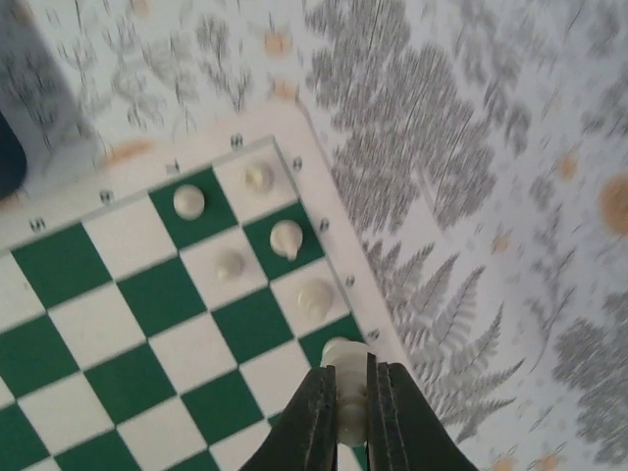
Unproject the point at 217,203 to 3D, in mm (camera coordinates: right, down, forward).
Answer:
(-53, -18, 239)

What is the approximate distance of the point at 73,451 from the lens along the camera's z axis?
0.244 meters

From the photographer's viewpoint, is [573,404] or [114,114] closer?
[114,114]

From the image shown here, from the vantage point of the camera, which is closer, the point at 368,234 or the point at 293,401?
the point at 293,401

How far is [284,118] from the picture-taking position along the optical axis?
0.238 meters

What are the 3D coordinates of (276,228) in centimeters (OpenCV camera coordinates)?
(-2.1, -0.4, 24.0)

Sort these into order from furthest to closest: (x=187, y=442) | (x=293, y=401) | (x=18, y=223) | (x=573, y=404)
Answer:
(x=573, y=404), (x=187, y=442), (x=18, y=223), (x=293, y=401)

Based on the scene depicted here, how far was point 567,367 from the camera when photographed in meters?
0.273

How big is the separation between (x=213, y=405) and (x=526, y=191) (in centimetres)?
23.2

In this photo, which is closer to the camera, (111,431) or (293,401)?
(293,401)

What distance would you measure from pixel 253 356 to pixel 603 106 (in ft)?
0.890

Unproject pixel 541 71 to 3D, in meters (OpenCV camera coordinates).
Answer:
(0.141, -0.102, 0.250)

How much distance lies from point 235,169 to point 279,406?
5.59 inches

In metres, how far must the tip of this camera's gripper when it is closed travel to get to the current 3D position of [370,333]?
0.164

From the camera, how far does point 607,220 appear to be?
26.5cm

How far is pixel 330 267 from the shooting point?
9.78 inches

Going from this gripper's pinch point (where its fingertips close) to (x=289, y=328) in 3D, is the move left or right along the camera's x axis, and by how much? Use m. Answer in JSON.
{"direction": "left", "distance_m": 0.024}

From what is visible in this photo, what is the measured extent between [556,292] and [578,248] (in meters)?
0.033

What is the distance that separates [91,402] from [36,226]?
0.101 metres

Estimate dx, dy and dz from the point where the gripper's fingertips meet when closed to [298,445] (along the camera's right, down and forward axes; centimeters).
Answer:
(-1.2, -0.5, -3.4)

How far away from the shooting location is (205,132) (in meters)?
0.235

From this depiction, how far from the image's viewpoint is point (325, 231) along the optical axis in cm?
24.6

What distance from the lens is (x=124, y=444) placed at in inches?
9.70

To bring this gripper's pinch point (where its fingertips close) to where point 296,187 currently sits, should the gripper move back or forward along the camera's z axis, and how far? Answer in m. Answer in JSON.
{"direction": "forward", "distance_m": 0.148}

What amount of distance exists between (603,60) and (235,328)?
28.4 centimetres

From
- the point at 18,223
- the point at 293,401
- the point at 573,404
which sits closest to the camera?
the point at 293,401

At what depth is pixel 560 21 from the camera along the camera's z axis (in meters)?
0.248
